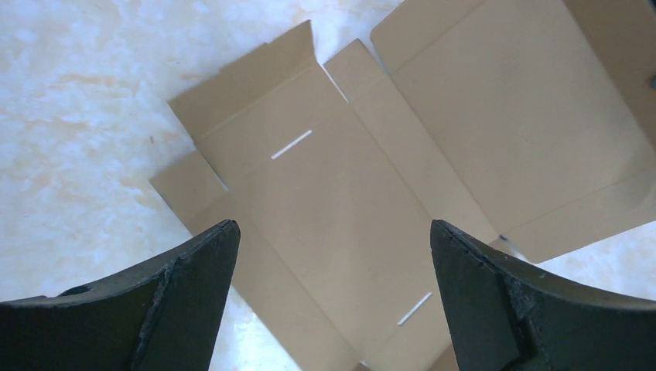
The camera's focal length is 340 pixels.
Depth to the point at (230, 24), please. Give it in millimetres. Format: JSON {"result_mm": 393}
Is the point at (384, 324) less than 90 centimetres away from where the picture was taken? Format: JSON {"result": true}
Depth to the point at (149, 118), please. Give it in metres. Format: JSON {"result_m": 0.36}
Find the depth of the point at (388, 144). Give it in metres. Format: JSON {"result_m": 0.43}
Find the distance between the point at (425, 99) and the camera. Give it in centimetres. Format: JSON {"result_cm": 41}
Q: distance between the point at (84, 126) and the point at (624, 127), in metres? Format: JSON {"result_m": 0.56}
